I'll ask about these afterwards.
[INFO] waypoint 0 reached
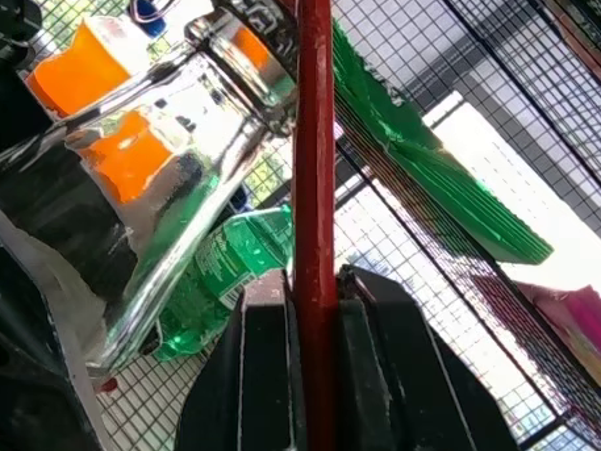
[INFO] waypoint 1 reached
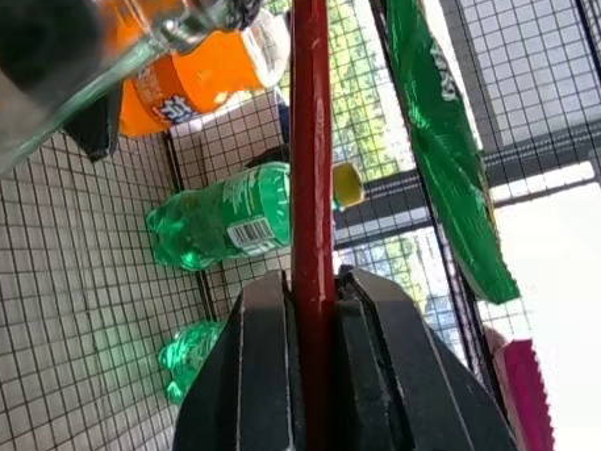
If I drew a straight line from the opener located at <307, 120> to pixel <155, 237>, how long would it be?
Estimated: 30.7cm.
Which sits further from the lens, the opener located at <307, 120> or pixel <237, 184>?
Pixel <237, 184> is the farther one.
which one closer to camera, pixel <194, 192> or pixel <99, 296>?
Pixel <99, 296> is in front.
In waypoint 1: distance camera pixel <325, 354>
Depth: 7.6cm.
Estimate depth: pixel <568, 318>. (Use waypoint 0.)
The camera is 21.1cm from pixel <568, 318>.
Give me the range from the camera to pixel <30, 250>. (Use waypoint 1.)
26.1cm, roughly.
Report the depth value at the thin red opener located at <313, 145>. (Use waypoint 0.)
8.4cm from the camera.
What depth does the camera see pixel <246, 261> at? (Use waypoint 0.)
The depth is 34.4cm.
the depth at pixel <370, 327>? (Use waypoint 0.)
Close to 7.5cm.
